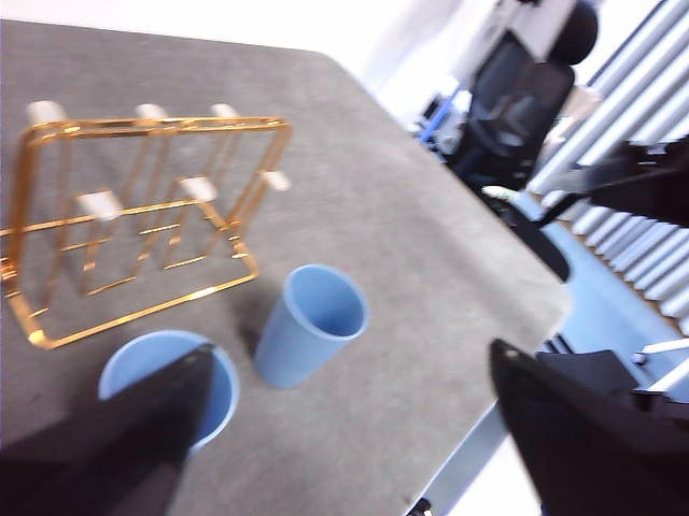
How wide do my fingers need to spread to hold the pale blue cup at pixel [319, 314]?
around 71mm

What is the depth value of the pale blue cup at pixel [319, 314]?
around 485mm

